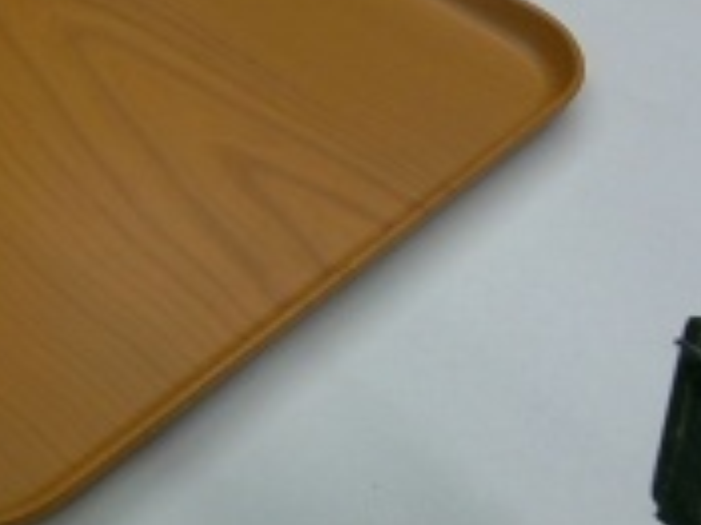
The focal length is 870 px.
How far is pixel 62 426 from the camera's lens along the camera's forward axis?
204mm

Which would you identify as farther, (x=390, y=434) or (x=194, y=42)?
(x=194, y=42)

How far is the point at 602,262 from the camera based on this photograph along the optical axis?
272mm

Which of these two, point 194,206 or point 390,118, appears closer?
point 194,206

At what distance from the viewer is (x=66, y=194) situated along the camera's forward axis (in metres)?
0.249

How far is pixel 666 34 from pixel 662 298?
125 mm

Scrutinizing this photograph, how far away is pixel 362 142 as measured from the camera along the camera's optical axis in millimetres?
283

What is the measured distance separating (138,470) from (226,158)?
10.6 centimetres

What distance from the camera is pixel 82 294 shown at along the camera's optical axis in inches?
8.99

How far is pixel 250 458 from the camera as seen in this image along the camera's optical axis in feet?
0.694

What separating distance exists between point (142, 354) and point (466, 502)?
3.42 inches

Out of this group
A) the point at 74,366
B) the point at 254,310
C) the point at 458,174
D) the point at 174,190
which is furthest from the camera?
the point at 458,174

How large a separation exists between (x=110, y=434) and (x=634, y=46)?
23.8cm

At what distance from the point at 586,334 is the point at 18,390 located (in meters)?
0.152

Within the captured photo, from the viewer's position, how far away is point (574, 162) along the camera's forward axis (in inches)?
11.72

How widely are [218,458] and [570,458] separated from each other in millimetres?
86

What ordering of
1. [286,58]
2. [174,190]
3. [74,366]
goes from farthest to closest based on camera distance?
[286,58] → [174,190] → [74,366]

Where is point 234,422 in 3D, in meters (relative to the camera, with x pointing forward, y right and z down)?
(0.217, -0.029, 0.040)

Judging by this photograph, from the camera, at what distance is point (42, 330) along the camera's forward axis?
21.9 cm

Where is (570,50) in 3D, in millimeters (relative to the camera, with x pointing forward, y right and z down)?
(314, 70, -70)

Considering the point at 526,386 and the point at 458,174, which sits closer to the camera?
the point at 526,386

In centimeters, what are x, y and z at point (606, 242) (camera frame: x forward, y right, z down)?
(27.7, 7.2, -0.6)

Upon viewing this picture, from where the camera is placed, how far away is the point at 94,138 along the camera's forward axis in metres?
0.265
